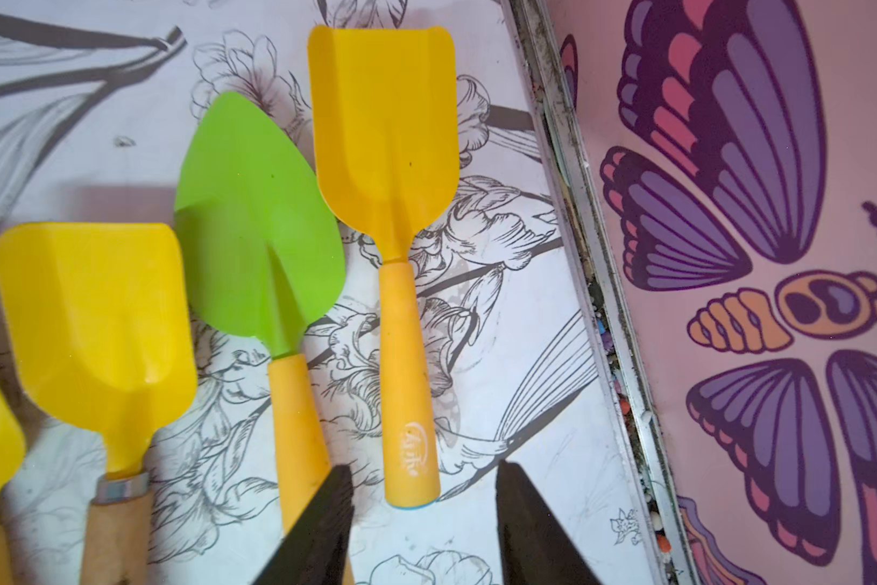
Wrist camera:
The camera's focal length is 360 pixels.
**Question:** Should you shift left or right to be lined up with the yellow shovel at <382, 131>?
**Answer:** Left

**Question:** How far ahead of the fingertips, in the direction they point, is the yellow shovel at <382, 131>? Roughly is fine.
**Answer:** 12 cm

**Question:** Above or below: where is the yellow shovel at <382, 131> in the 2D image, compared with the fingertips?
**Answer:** Above

